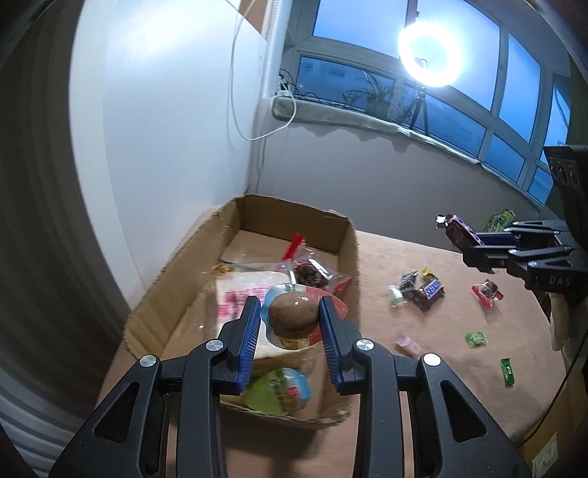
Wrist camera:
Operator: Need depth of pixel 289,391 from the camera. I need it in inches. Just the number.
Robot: 5.9
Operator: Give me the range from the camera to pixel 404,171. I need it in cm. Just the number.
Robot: 71.3
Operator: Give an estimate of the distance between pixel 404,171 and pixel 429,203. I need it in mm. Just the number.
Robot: 187
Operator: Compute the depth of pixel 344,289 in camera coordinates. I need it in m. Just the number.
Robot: 0.238
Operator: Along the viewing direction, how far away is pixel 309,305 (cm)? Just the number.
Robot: 11.3
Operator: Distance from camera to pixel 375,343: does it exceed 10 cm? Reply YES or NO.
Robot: NO
